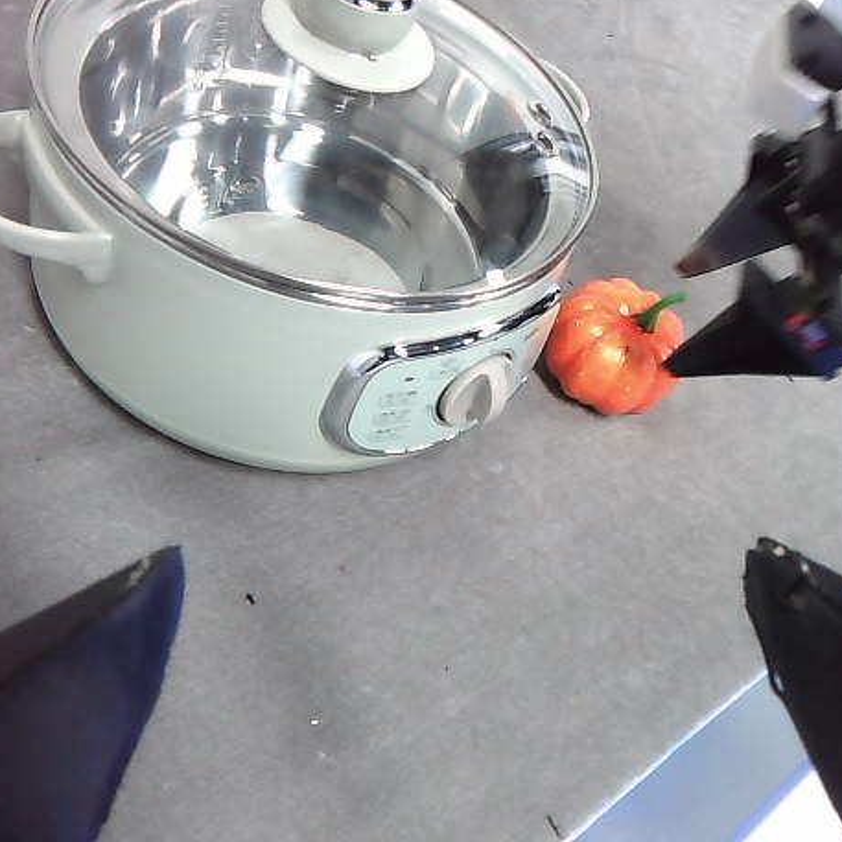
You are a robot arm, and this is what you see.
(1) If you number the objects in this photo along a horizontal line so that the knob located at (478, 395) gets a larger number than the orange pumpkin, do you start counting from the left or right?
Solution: right
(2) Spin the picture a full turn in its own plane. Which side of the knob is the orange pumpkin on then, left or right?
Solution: right
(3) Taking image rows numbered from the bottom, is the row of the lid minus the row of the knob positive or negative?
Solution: positive
